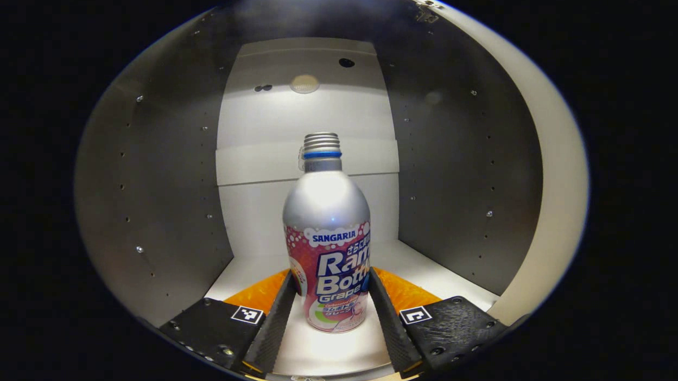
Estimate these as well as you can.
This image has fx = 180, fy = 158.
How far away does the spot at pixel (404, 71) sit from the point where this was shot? 0.227 m.
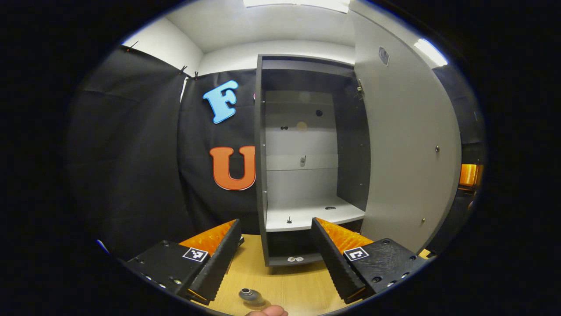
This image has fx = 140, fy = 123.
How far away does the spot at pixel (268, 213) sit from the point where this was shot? 0.458 m.
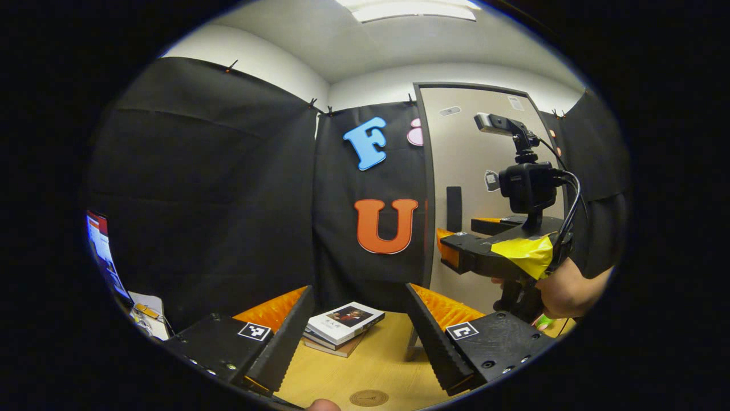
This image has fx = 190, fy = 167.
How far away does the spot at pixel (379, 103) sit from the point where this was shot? 0.989 m.
